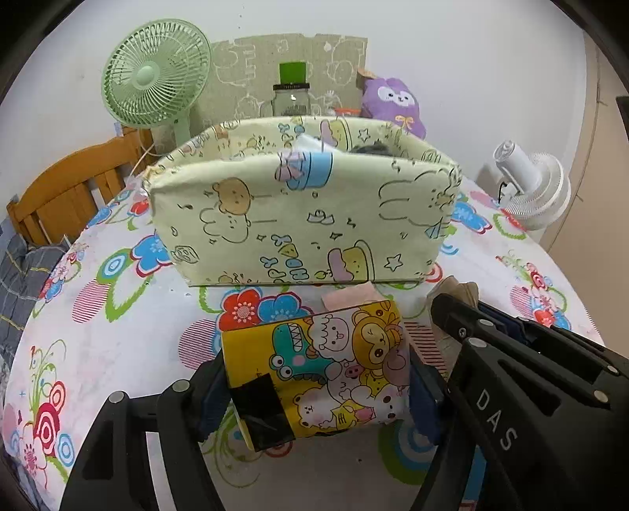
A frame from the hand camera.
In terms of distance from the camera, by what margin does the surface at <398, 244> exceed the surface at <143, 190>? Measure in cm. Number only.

5

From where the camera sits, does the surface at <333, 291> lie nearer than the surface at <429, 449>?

no

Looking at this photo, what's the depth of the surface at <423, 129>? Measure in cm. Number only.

44

